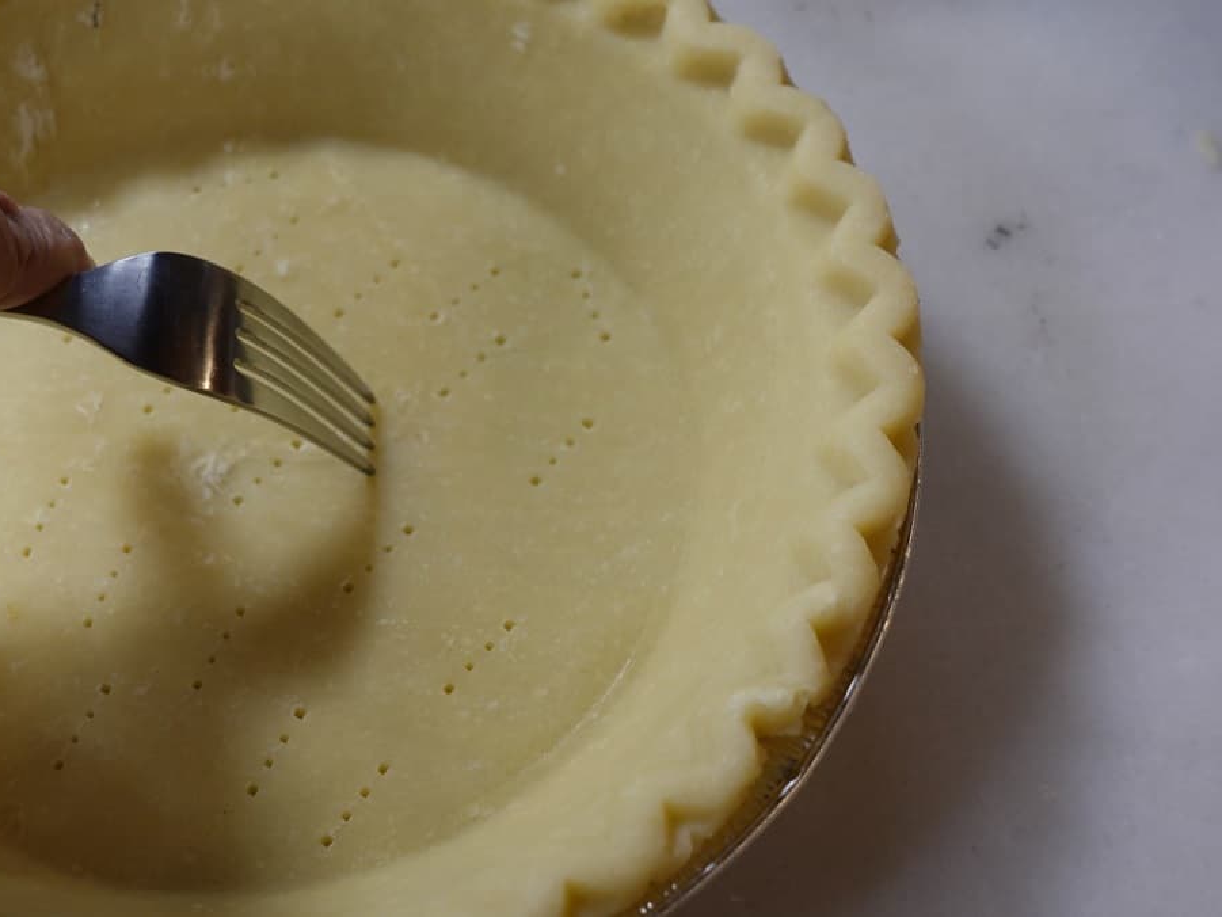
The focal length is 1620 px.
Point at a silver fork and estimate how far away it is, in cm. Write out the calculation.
Position in the image: (216, 343)
Edges: (69, 278), (373, 419)
Apparent size = sqrt((373 - 69)**2 + (419 - 278)**2) = 335 px
Actual size ~ 6.7 cm
Distance from the camera = focal length * actual size / apparent size = 1620 * 6.7 / 335 = 32.4 cm
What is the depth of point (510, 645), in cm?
32.7
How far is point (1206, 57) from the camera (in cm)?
41.7
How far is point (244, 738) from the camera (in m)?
0.320
